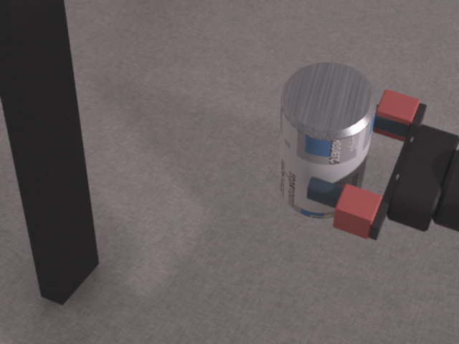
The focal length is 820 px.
**I want to know how far the can at [324, 132] is from the camera. Report lengths in m.**
0.55

**Say which is nearer to the lens: the surface at [373, 142] or the surface at [318, 21].**
surface at [373, 142]

**Tell me the distance between the camera and the surface at [414, 214]. Report lengths in m.**
0.57

**For my depth test, please say which of the surface at [133, 292] and the surface at [174, 147] is the farther object.**
surface at [174, 147]

